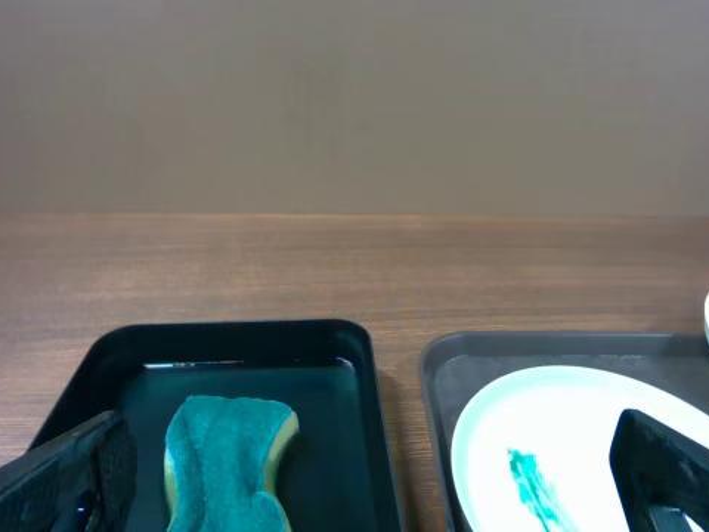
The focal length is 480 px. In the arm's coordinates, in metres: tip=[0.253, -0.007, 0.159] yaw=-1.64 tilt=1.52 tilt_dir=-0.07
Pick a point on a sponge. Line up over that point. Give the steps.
Sponge: at (229, 461)
Spot straight below the gripper: below the picture
Gap right in the picture ≈ -0.070 m
Gap up in the picture ≈ 0.103 m
Picture right, in the arm's axes = (cos(yaw), sin(yaw)) = (cos(-1.64), sin(-1.64)) = (-0.069, -0.998)
Picture up, in the arm's axes = (-sin(yaw), cos(yaw)) = (0.998, -0.069)
Move = gap right × picture right + gap up × picture up = -0.070 × (-0.069, -0.998) + 0.103 × (0.998, -0.069) = (0.108, 0.063) m
New position = tip + move = (0.253, -0.007) + (0.108, 0.063) = (0.361, 0.056) m
Length of the move = √(0.108² + 0.063²) = 0.125 m
Lined up to begin with (within 0.02 m)? 0.125 ≥ 0.02, so no
